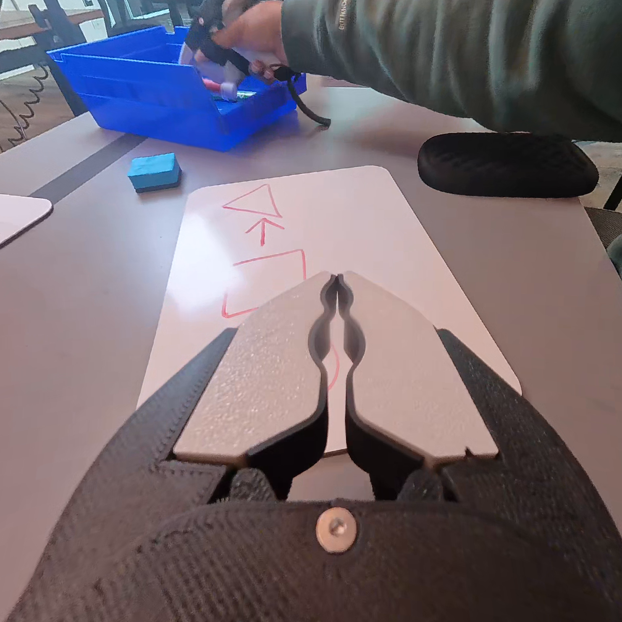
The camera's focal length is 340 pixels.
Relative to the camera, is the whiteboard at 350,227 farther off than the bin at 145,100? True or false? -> false
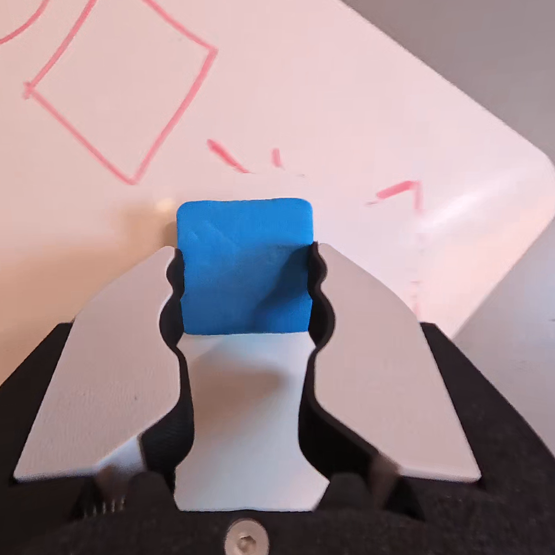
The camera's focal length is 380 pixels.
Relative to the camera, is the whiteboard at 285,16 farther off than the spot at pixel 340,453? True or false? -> true
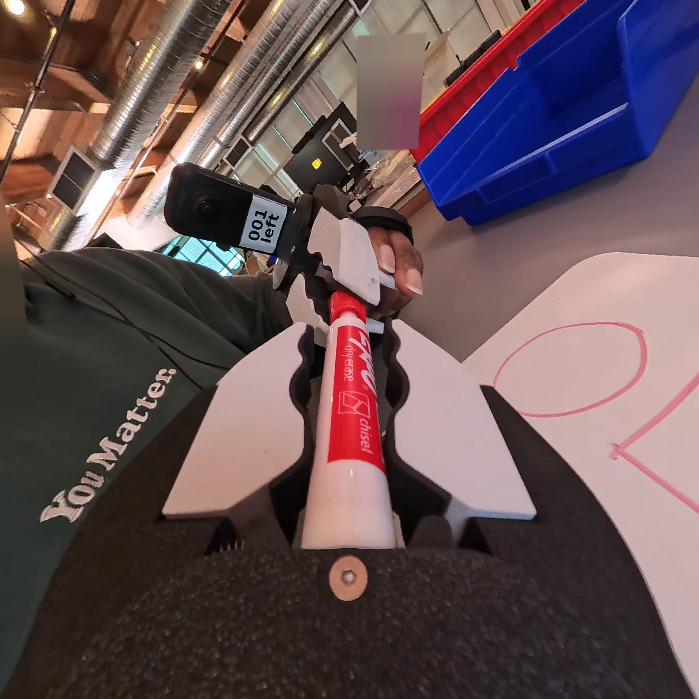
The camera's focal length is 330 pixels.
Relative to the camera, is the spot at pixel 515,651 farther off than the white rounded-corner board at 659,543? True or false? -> false
